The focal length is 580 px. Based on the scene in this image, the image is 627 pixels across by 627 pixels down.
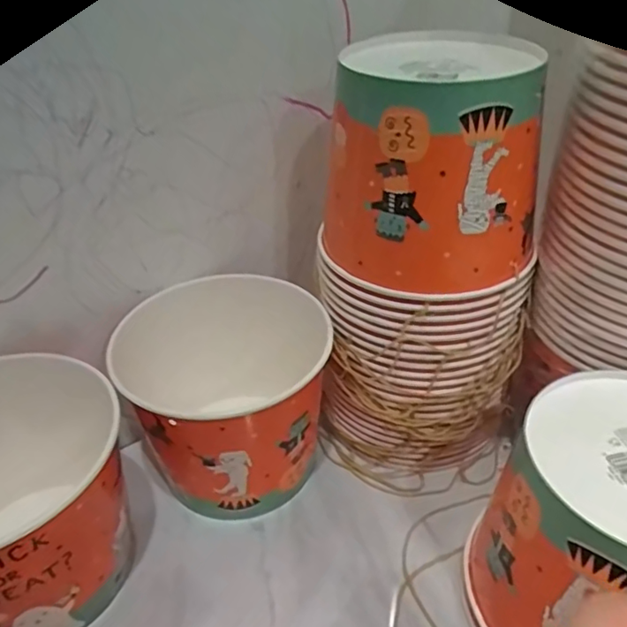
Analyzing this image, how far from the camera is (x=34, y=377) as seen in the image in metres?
0.434

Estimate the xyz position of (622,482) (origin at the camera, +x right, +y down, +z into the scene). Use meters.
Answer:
(0.162, 0.089, 0.304)

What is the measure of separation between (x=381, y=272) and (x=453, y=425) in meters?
0.144

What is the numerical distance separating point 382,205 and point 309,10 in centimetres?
18.3

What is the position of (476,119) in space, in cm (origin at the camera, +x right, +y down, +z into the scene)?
(9.2, -11.0, 32.8)

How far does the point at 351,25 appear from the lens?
1.536 ft

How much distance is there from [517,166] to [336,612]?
0.317 m

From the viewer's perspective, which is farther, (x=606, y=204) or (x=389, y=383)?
(x=389, y=383)

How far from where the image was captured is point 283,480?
1.458 ft

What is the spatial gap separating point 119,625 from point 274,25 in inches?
17.35

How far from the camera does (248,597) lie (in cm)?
40.7

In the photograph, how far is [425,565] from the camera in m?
0.420

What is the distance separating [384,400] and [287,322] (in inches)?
5.02

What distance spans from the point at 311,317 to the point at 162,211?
6.62 inches

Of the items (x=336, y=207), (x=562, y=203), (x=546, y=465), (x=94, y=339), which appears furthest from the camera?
(x=94, y=339)

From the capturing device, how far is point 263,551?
17.13 inches

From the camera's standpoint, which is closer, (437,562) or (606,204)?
(606,204)

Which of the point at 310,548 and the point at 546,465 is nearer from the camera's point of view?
the point at 546,465

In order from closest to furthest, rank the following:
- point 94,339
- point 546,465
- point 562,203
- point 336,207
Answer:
point 546,465, point 562,203, point 336,207, point 94,339

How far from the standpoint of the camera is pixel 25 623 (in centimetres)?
35.7

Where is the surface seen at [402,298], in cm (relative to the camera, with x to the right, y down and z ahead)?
(6.0, -1.0, 39.1)

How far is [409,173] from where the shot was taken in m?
0.348

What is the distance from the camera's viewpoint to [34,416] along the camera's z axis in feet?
1.486
